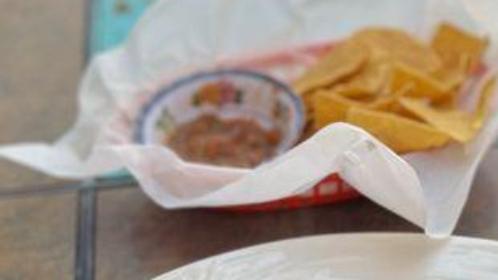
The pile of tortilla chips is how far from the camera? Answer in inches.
39.1 in

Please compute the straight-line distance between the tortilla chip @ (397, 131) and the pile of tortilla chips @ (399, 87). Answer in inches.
2.2 in

